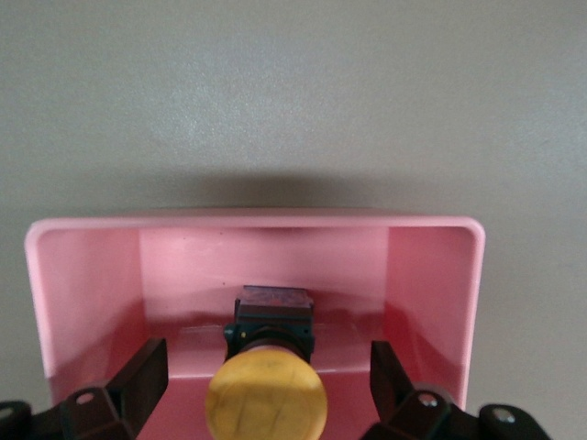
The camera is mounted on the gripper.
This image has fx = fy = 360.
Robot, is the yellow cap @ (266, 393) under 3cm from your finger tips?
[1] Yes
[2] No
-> [2]
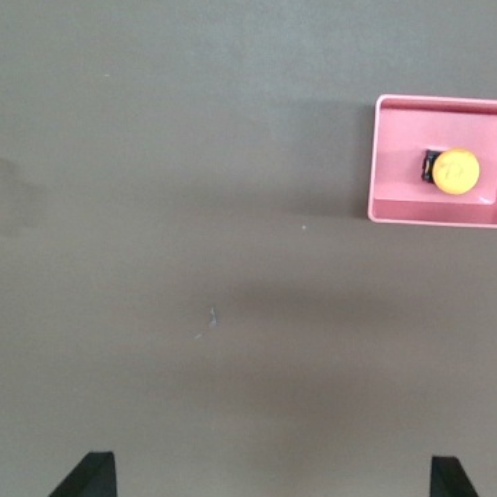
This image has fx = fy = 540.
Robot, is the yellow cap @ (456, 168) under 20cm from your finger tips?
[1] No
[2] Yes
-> [1]
